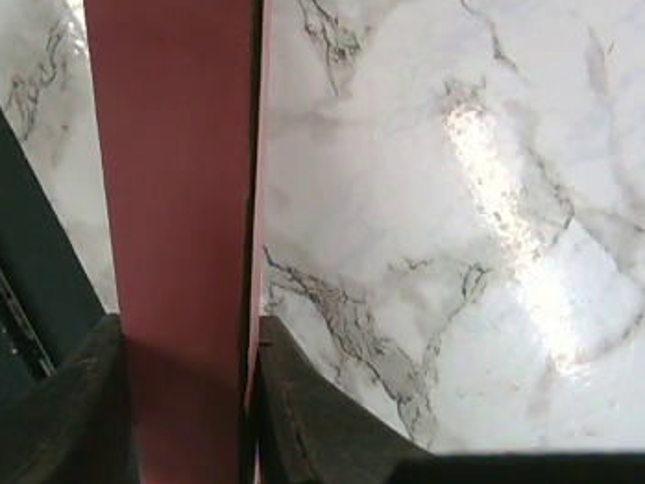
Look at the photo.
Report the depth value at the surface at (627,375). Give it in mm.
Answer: 264 mm.
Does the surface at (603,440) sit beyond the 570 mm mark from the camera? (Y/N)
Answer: N.
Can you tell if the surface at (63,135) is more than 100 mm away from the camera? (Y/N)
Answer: Y.
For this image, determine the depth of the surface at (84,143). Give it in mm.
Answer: 240 mm.
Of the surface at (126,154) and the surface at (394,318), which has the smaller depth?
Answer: The surface at (126,154).
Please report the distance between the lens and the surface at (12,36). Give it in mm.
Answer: 230 mm.
